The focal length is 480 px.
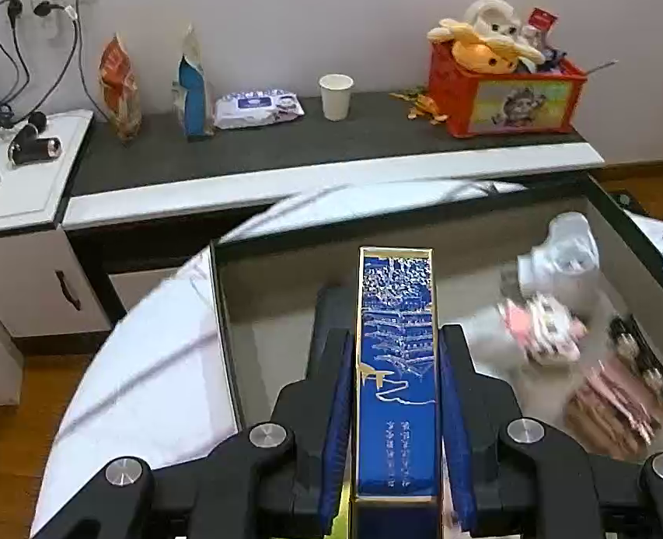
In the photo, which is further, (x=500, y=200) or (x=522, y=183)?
(x=522, y=183)

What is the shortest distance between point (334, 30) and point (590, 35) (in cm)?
75.9

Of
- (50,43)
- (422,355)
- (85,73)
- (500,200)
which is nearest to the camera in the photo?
(422,355)

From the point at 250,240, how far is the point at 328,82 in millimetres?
823

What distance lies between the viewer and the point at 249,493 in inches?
2.70

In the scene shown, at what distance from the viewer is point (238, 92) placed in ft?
3.572

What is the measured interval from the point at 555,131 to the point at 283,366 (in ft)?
3.380

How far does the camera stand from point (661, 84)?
1.282 metres

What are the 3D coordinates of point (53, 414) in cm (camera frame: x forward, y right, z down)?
(99.4, -68.5, 36.4)

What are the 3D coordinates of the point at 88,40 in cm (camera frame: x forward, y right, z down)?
(90.6, -57.6, -50.0)

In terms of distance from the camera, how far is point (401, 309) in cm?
11.7

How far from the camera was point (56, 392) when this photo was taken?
1.032 meters

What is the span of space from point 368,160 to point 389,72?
1.087 ft

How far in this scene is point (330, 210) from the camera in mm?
381

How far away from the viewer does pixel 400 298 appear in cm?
11.9

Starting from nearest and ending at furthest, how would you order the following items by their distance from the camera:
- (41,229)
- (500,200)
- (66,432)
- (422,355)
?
1. (422,355)
2. (66,432)
3. (500,200)
4. (41,229)

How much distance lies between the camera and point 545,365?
0.279 meters

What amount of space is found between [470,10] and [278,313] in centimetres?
84.4

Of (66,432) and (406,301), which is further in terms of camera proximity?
(66,432)

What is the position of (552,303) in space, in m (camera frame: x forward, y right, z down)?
(0.278, 0.137, 0.024)

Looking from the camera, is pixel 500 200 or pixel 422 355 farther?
pixel 500 200

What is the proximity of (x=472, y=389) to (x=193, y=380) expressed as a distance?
0.222 m

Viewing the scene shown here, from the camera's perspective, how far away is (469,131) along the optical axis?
1006mm
